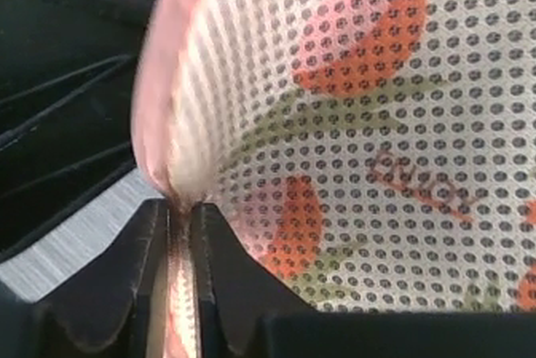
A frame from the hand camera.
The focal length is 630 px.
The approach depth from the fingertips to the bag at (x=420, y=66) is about 0.4 inches.
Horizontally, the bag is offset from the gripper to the right.
